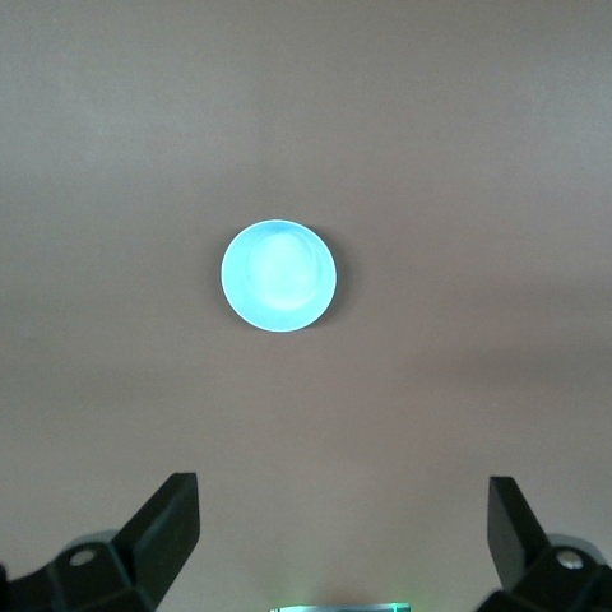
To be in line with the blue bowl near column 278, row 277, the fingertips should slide ten centimetres left.
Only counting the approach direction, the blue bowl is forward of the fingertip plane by forty centimetres.
